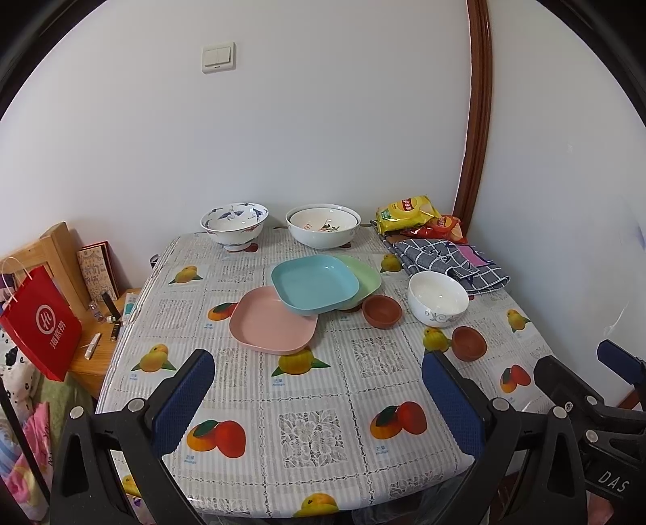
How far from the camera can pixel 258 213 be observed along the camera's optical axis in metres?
0.659

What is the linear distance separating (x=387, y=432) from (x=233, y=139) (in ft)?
2.415

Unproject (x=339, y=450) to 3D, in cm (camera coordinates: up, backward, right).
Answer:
(-21.2, -25.9, 2.6)

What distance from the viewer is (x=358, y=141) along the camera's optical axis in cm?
63.6

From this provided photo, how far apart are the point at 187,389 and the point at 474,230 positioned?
95.7cm

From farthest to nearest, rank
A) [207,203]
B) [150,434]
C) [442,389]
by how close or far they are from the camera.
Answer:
1. [207,203]
2. [442,389]
3. [150,434]

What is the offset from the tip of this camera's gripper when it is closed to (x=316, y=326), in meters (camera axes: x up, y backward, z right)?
(-0.044, -0.301, -0.005)

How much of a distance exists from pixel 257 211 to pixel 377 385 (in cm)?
54.2

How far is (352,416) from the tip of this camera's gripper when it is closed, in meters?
0.230

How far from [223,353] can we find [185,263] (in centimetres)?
31.1

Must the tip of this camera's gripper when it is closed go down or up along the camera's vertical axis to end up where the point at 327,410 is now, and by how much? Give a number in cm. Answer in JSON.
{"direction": "down", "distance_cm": 14.0}

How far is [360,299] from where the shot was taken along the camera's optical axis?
1.463ft

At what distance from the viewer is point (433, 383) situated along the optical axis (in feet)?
0.320

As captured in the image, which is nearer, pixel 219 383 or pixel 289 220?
pixel 219 383

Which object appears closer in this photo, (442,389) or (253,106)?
(442,389)

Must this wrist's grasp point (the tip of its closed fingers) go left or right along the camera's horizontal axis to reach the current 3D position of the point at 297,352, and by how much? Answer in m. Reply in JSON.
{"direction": "left", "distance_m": 0.033}

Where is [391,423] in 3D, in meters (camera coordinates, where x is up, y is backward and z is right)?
(-0.193, -0.290, 0.099)

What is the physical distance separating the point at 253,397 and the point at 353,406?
0.462 feet

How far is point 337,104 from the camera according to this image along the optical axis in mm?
563

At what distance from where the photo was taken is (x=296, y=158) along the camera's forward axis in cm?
64.1

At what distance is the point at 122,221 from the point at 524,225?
1268mm

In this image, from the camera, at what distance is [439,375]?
0.302 ft

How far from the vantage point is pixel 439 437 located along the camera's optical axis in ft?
0.871

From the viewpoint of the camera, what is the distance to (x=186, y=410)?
3.04 inches

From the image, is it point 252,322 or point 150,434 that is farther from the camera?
point 252,322

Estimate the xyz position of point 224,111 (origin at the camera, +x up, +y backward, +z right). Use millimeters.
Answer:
(457, -521, -254)

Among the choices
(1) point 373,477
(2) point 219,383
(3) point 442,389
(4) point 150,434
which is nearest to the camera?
(4) point 150,434
